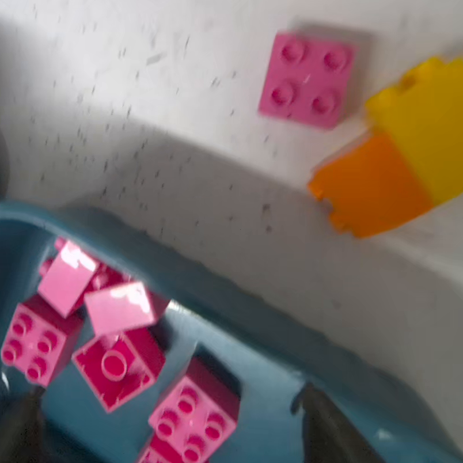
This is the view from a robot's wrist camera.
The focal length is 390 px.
Pushing the yellow brick at (447,127) from its left side in the image, would it travel toward the edge or the middle of the photo?
=> the edge
If the pink square brick at (308,65) gets towed away from the middle of the image, which side goes first, left or right?
=> right
Which side of the yellow brick at (447,127) is the midpoint between the yellow brick at (447,127) and the pink square brick at (308,65), left or right?
=> left
